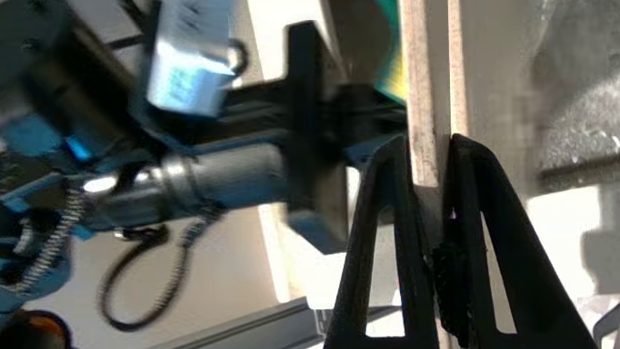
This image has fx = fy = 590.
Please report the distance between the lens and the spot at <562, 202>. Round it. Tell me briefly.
The spot at <562, 202> is at a depth of 53 cm.
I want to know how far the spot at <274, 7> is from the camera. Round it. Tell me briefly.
The scene depth at the spot at <274, 7> is 87 cm.
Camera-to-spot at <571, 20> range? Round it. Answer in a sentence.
The spot at <571, 20> lies at roughly 74 cm from the camera.
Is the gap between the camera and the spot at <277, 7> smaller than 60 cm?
no
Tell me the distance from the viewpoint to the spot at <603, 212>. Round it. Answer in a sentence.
The distance from the camera to the spot at <603, 212> is 50 cm.
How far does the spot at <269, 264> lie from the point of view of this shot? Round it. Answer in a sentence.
From the lens, the spot at <269, 264> is about 87 cm away.
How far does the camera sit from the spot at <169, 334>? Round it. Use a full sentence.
The distance between the camera and the spot at <169, 334> comes out to 78 cm.
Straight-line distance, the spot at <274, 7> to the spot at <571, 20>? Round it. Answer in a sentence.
The segment joining the spot at <274, 7> and the spot at <571, 20> has a length of 42 cm.
